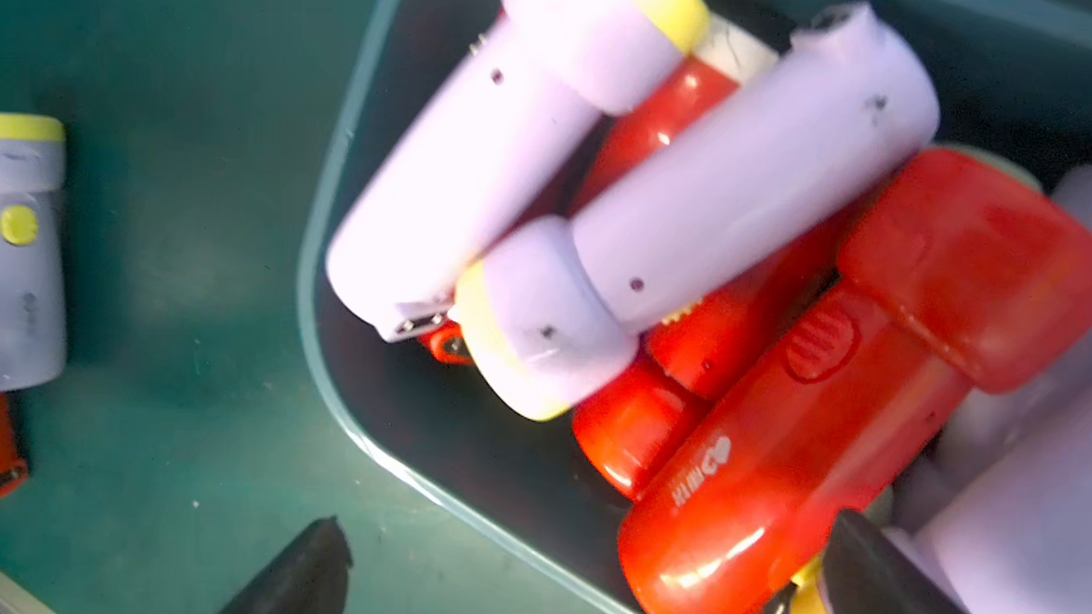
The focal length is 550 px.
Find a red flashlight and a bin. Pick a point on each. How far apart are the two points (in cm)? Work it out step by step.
Red flashlight: pixel (982, 280), depth: about 11.1 cm
Bin: pixel (1064, 89), depth: about 13.0 cm
Difference in the image plane: about 5.4 cm
Depth difference = 13.0 - 11.1 = 1.9 cm
Total distance = sqrt(difference in the image plane^2 + depth difference^2) = sqrt(5.4^2 + 1.9^2) = 5.7 cm
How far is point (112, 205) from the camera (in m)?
0.273
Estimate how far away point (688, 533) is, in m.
0.131
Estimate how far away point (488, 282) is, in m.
0.144
